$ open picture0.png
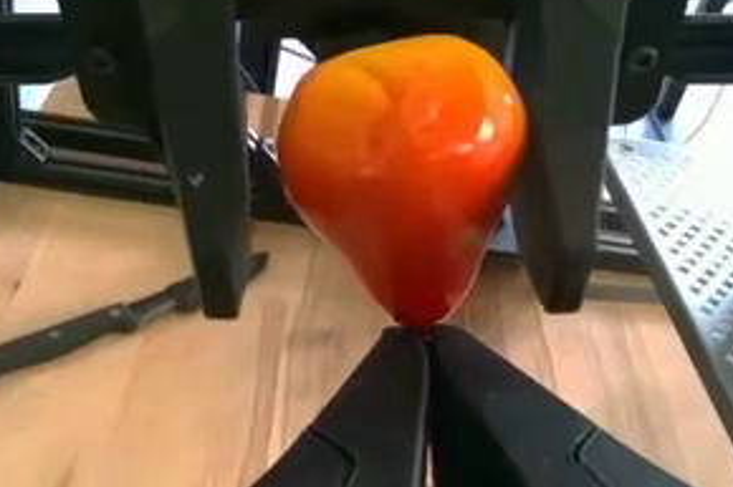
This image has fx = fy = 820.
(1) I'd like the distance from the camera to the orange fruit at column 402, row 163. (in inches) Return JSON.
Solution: {"estimate_in": 3.7}
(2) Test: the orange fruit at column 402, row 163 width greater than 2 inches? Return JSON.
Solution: {"estimate": false}
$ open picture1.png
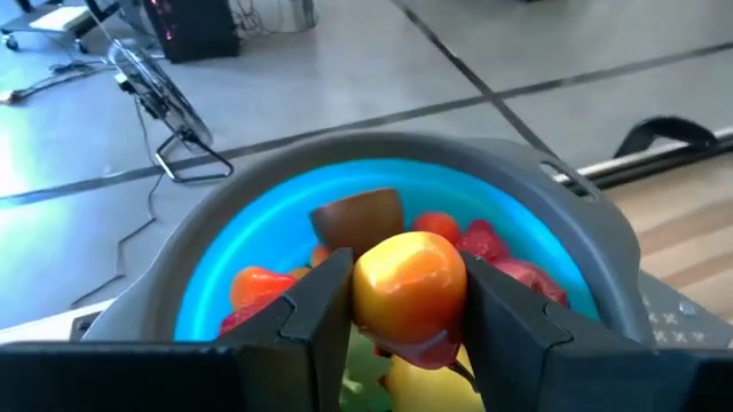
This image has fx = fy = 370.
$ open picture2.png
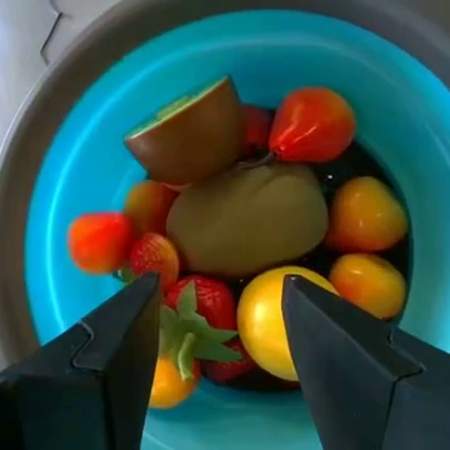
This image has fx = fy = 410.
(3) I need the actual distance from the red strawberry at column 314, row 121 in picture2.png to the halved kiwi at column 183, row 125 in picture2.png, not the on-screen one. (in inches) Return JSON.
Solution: {"estimate_in": 1.9}
